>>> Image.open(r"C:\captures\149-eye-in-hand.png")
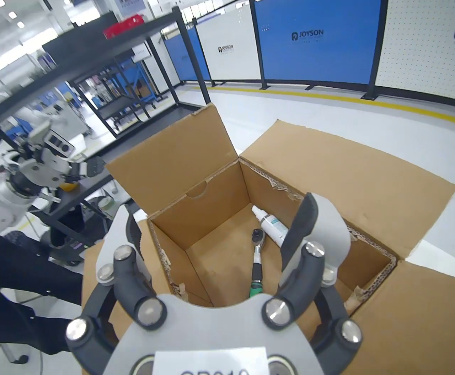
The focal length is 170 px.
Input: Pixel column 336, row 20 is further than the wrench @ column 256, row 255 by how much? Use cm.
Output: 115.9 cm
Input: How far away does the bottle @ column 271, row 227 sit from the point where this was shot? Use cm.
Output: 37.0 cm
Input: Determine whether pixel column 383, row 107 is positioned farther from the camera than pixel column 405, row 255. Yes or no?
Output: yes
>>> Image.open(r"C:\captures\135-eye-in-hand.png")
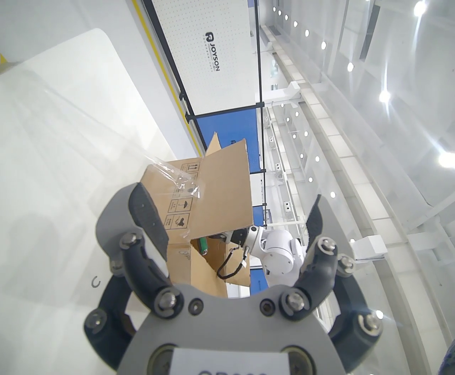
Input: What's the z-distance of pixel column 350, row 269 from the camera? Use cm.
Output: 7.6 cm
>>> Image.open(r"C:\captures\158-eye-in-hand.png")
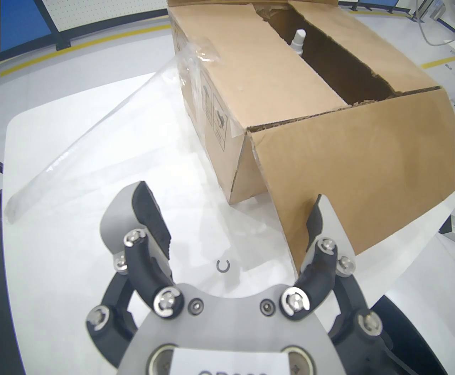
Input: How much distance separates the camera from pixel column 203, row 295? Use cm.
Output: 6.0 cm
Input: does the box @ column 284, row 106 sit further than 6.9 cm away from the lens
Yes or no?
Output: yes
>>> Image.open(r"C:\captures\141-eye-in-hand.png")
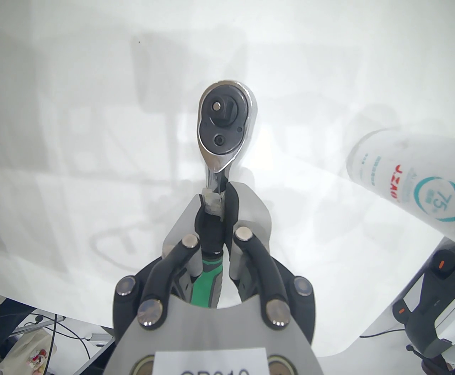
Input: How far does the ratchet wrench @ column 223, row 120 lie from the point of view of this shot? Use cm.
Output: 9.2 cm
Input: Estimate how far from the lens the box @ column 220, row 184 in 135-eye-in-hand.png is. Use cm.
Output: 34.4 cm
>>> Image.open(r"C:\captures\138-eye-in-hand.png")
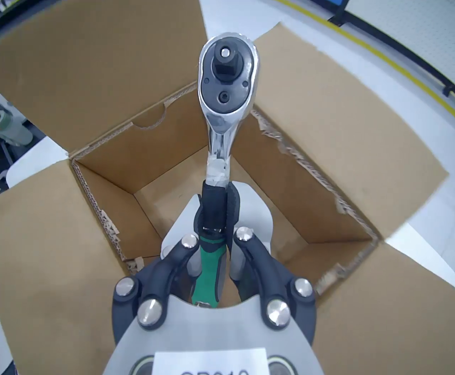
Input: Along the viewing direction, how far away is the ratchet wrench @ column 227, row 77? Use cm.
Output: 8.9 cm
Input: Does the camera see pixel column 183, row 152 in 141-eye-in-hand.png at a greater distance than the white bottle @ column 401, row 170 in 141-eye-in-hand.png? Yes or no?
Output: yes
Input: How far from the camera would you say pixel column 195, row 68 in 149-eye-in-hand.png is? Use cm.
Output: 62.2 cm
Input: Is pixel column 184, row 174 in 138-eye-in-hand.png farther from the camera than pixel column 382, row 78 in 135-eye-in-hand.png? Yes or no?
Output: no
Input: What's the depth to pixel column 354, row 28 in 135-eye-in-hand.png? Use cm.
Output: 416.9 cm
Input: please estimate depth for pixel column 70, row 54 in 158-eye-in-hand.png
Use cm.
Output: 137.9 cm
